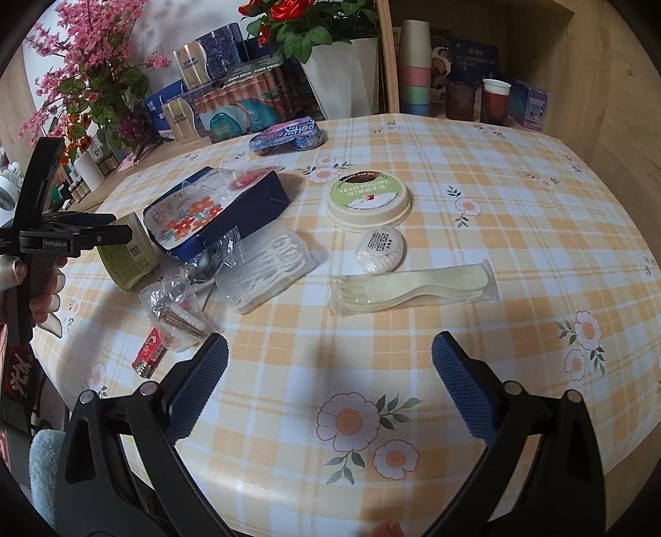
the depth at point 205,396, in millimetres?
80 millimetres
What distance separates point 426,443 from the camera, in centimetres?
11.7 centimetres
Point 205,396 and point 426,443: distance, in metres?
0.126 metres
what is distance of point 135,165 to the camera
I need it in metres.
0.726 metres
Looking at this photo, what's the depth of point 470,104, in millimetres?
415 millimetres
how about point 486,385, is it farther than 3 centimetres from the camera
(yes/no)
Yes
